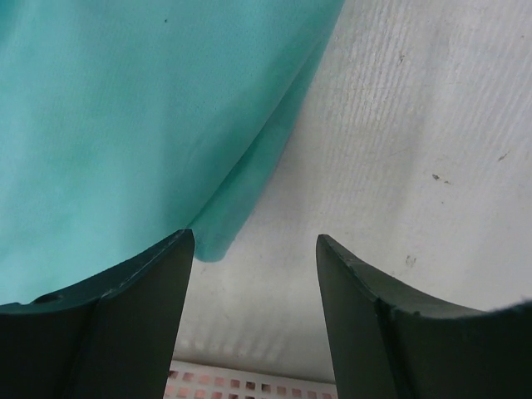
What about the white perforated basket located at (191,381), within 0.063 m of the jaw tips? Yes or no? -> No
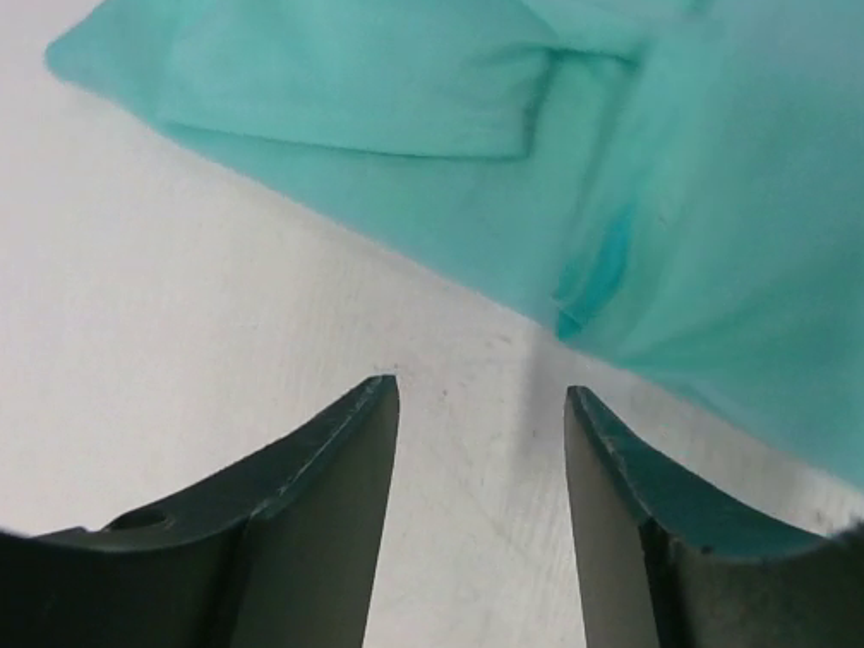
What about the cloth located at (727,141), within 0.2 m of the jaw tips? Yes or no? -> Yes
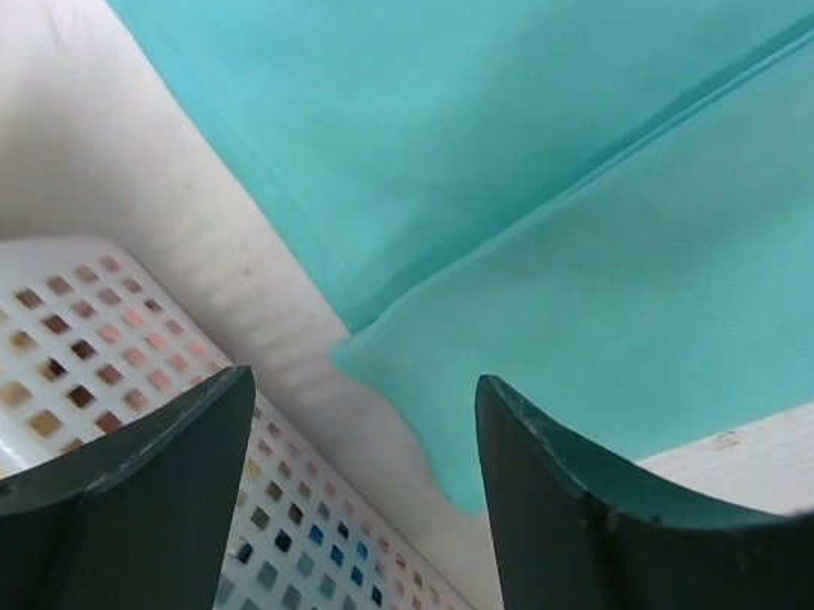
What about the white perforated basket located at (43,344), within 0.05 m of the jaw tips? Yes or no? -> No
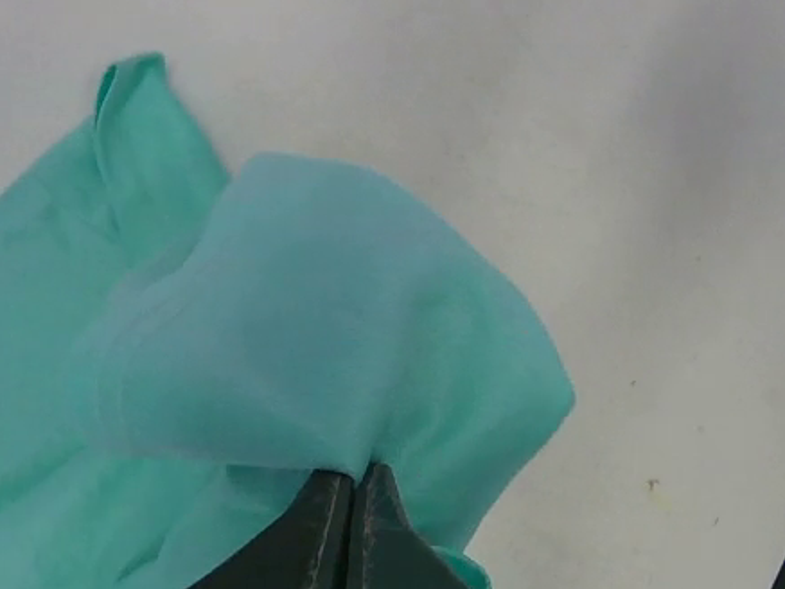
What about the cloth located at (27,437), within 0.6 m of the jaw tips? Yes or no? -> Yes
